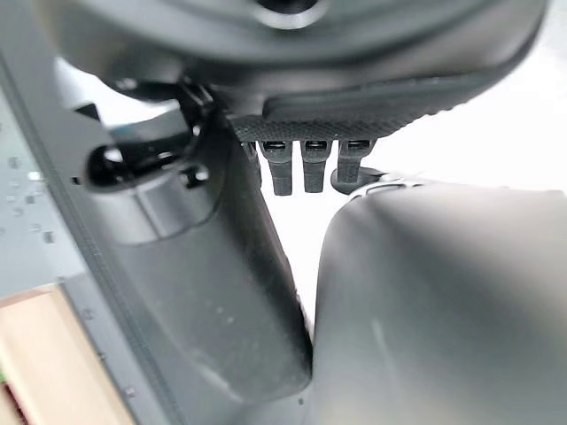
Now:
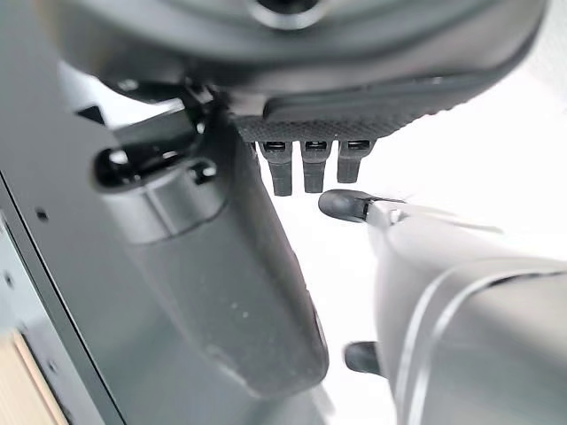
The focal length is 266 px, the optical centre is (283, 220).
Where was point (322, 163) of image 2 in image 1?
on the gripper
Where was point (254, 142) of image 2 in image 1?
on the gripper
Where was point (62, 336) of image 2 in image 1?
[98, 296]
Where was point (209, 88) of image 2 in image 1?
on the gripper
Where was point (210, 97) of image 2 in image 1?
on the gripper
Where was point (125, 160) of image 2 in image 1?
on the gripper
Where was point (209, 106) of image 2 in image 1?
on the gripper
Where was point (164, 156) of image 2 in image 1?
on the gripper
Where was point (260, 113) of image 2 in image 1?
on the gripper
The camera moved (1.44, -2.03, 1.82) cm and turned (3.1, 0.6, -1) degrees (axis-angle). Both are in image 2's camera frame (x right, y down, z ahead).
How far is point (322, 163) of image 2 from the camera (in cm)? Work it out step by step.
In image 1: it moves with the camera, so can't triangulate
Depth by eye ~ 14.7 cm
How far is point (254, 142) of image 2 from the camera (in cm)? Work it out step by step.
In image 1: it moves with the camera, so can't triangulate
Depth by eye ~ 10.0 cm
